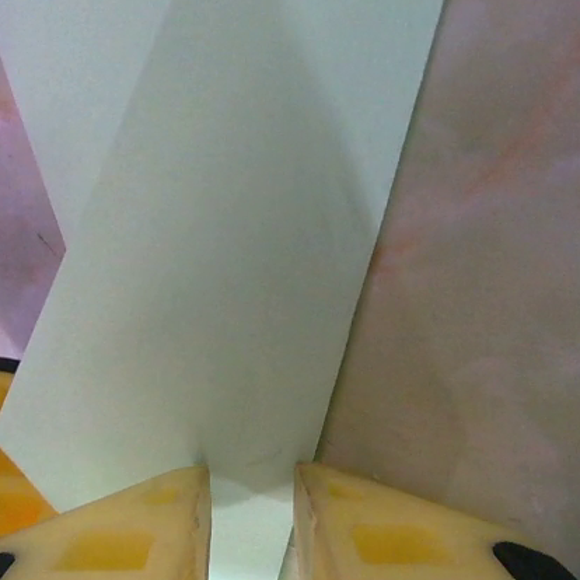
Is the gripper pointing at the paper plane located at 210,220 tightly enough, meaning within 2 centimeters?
no
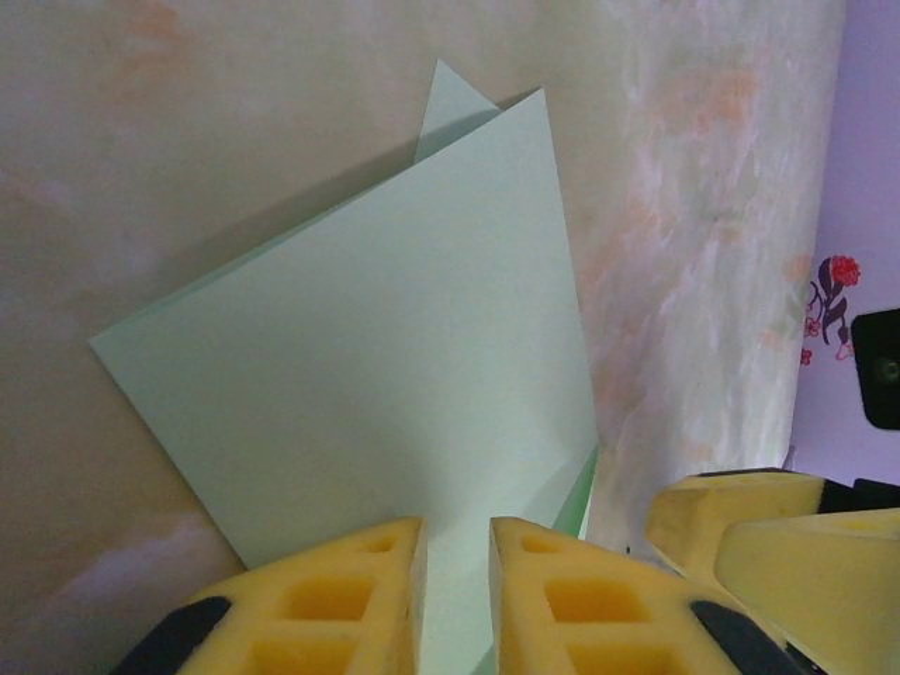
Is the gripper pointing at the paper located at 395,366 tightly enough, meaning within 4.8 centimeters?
yes
